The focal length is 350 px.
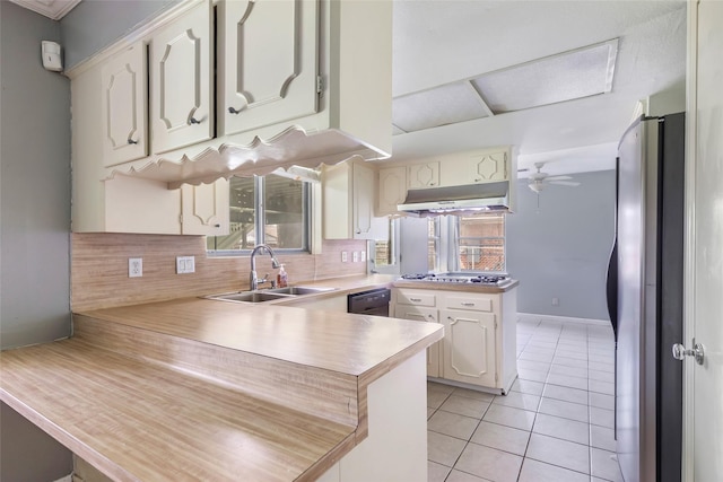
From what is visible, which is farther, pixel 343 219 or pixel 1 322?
pixel 343 219

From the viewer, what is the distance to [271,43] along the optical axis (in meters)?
1.10

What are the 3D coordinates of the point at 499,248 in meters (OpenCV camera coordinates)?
(2.34, 0.13, 5.86)

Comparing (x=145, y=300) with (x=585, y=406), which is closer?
(x=145, y=300)

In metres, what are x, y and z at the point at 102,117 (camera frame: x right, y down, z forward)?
(-1.22, -0.58, 1.63)

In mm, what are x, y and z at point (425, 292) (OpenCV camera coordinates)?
(573, 467, 3111)

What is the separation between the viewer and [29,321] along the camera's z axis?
1624mm

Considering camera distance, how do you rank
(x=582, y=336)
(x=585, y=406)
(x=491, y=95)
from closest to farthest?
(x=491, y=95), (x=585, y=406), (x=582, y=336)

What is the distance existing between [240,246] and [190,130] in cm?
152

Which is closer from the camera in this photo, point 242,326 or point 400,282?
point 242,326

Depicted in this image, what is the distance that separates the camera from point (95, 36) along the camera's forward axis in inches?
62.9

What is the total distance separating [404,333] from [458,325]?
6.14ft

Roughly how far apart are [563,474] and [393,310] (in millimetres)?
1692

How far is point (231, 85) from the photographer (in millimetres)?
1209

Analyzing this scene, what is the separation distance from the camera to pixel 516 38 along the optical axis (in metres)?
1.60

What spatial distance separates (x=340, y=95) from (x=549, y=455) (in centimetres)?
231

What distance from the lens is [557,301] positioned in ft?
17.9

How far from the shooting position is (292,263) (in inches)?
121

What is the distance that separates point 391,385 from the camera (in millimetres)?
1133

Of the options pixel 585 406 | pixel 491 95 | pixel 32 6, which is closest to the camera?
pixel 32 6

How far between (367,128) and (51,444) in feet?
6.89

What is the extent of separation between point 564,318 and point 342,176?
429cm

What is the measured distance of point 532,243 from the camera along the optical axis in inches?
221
